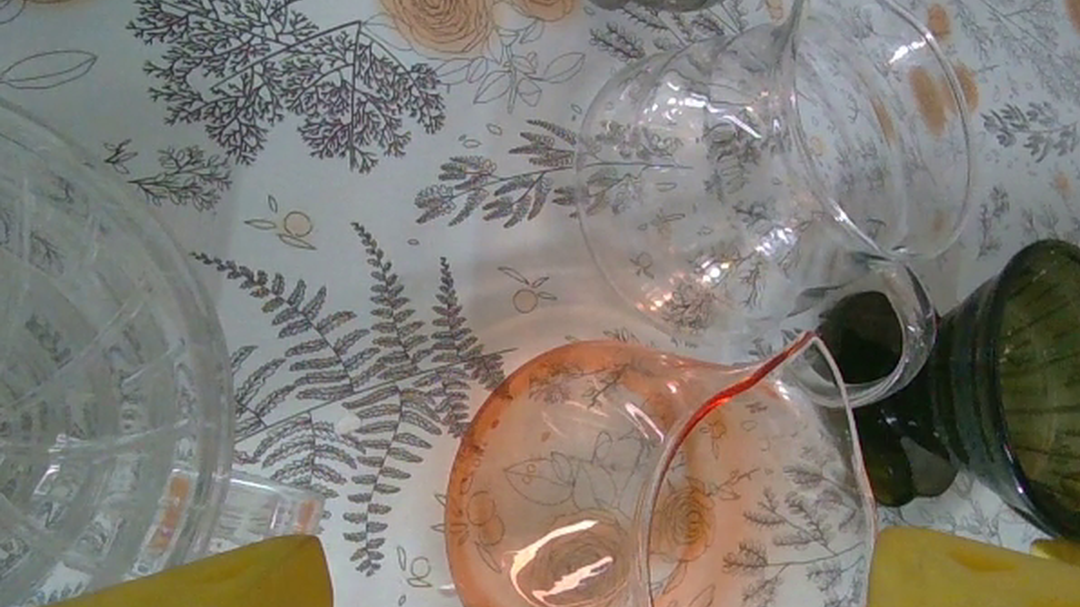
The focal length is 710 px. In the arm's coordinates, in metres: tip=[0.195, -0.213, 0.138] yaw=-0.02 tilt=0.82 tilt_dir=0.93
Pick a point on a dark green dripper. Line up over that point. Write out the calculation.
Dark green dripper: pixel (1028, 395)
Where the gripper would land: (364, 501)
Offset right in the picture ≈ 0.264 m
Offset up in the picture ≈ 0.031 m
Picture right, in the arm's axes = (cos(yaw), sin(yaw)) = (cos(-0.02), sin(-0.02)) = (1.000, -0.020)
Picture up, in the arm's axes = (-sin(yaw), cos(yaw)) = (0.020, 1.000)
Move = offset right * picture right + offset up * picture up = 0.264 * (1.000, -0.020) + 0.031 * (0.020, 1.000) = (0.265, 0.026) m
New position = tip + move = (0.195, -0.213) + (0.265, 0.026) = (0.460, -0.187) m
Length of the move = sqrt(0.265^2 + 0.026^2) = 0.266 m
Lined up already (within 0.02 m)? 0.266 >= 0.02, so no
